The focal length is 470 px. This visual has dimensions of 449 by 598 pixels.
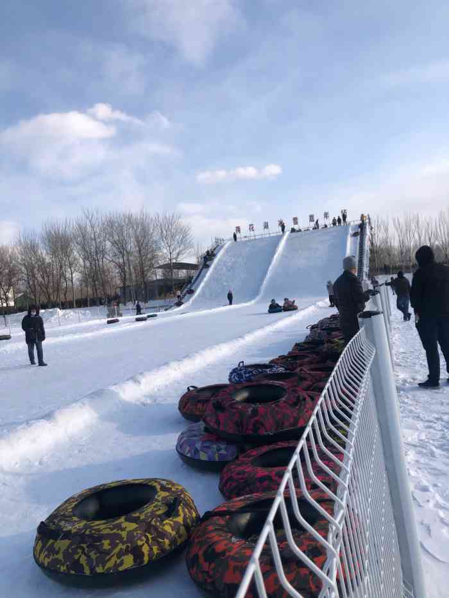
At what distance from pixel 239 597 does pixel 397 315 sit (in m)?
19.3

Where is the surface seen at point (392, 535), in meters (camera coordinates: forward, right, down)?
(2.42, 0.87, 1.23)

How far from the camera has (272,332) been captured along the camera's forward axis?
17.0 meters

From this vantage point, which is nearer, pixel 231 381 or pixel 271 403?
pixel 271 403

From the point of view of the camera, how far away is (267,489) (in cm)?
345

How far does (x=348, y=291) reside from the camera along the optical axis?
712 cm

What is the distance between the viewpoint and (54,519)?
323cm

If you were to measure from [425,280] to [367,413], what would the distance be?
4774 mm

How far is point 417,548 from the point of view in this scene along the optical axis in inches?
98.7

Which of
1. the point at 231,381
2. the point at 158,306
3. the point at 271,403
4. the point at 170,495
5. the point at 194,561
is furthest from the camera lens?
the point at 158,306

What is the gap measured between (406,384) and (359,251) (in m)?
39.2

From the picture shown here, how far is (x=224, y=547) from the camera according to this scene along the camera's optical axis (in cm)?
262

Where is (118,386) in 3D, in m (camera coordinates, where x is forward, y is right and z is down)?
(7.84, -1.79, 1.47)

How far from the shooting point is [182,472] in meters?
4.68

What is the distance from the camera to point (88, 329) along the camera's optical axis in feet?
83.0

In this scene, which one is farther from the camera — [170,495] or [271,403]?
[271,403]

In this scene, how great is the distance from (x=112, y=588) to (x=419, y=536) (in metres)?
2.09

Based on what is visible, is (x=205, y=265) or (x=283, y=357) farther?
(x=205, y=265)

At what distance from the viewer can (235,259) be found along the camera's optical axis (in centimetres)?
5253

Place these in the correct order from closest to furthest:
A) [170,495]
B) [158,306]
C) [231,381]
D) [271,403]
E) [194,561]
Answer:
[194,561], [170,495], [271,403], [231,381], [158,306]

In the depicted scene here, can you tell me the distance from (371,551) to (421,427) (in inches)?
151

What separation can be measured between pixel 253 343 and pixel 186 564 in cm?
1143

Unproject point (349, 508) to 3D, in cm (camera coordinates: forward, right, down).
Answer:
(172, 46, 78)
